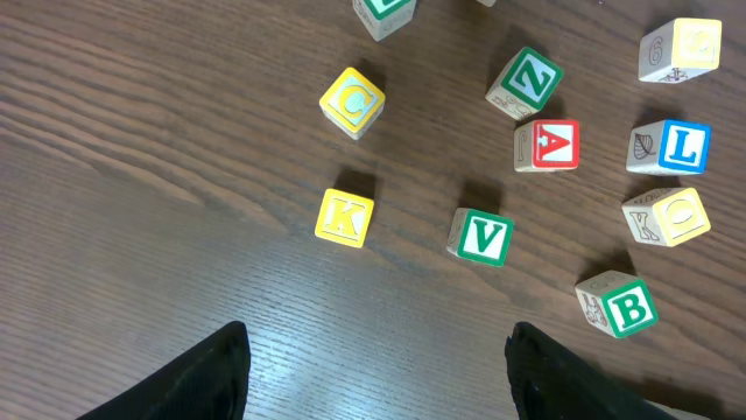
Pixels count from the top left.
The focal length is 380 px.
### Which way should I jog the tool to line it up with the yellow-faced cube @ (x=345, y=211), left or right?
left

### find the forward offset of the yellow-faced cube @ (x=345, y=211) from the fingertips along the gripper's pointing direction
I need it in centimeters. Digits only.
13.4

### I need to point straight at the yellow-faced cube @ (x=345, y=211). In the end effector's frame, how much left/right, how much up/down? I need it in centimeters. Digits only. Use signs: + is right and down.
(-1.8, 2.9)

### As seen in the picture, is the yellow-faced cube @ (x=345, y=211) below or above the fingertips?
above

